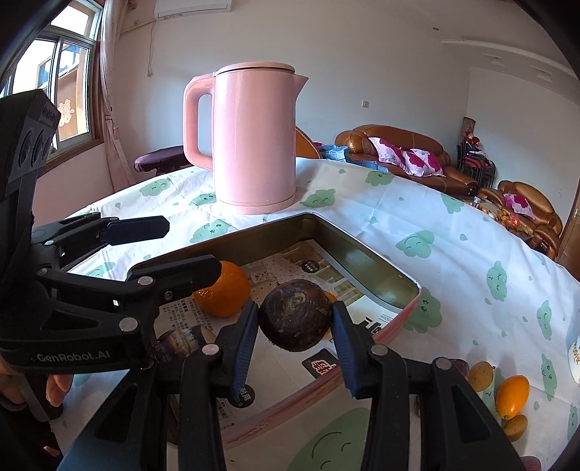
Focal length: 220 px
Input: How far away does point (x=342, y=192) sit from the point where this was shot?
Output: Approx. 35.9 cm
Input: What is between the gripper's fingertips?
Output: A dark round fruit is between the gripper's fingertips.
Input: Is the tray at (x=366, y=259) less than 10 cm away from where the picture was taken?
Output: No
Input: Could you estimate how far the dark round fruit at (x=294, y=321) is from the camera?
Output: Approx. 10.5 cm
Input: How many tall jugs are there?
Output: There is one tall jug.
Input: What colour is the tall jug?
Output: The tall jug is pink.
